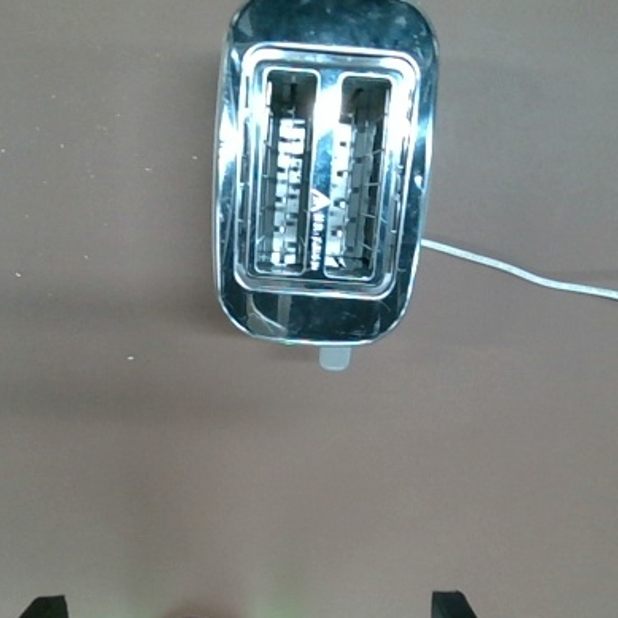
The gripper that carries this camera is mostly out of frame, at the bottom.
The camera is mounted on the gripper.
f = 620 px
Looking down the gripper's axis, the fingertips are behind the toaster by 0.294 m.
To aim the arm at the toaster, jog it 0.036 m right and 0.174 m up.
